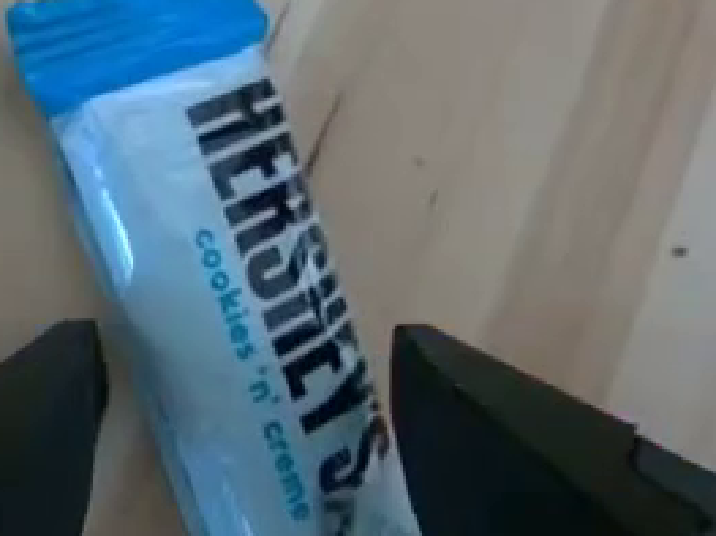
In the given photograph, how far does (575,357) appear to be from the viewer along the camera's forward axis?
5.23 inches

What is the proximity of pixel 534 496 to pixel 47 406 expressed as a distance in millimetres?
43

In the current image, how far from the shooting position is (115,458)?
0.100 metres

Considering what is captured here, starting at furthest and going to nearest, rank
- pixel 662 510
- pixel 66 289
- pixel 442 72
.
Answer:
pixel 442 72
pixel 66 289
pixel 662 510

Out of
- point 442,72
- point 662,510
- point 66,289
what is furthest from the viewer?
point 442,72

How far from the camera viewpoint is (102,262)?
3.64 inches

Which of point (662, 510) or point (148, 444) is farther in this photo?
point (148, 444)

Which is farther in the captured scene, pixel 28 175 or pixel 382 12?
pixel 382 12

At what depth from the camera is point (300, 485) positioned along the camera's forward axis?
10.3cm

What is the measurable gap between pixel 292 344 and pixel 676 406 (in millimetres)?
69

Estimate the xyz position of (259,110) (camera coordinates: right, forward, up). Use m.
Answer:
(-0.011, 0.095, 0.017)

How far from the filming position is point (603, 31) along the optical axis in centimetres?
12.9

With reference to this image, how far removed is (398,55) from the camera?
0.113 meters

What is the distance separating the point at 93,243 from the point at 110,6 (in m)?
0.025

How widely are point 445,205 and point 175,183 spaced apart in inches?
1.61

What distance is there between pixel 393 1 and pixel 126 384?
0.188 feet

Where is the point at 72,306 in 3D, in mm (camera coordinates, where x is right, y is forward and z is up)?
(-32, 94, -4)

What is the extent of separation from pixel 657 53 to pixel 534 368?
0.048 metres

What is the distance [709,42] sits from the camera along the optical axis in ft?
0.459

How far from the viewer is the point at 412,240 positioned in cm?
11.7

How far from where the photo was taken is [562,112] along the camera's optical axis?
0.127 m

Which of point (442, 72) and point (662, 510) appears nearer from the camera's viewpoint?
point (662, 510)

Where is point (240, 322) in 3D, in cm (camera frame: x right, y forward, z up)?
(-1.3, 9.7, -0.6)
